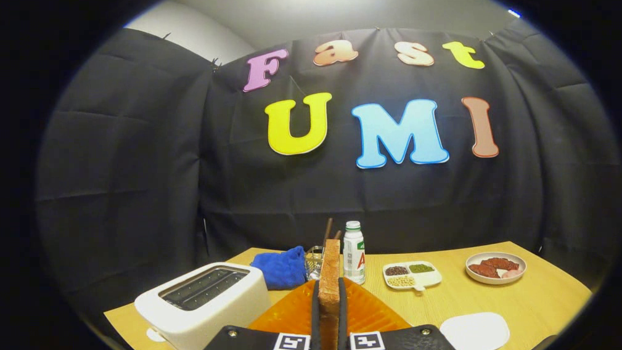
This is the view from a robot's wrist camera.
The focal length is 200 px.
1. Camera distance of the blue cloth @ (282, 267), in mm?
approximately 510 mm
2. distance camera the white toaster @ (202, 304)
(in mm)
approximately 178 mm
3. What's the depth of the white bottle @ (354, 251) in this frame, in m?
approximately 0.459 m
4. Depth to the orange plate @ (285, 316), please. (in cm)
approximately 7.8 cm
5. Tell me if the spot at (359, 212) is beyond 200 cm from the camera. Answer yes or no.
no
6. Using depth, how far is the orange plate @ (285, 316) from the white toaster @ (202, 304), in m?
approximately 0.192 m
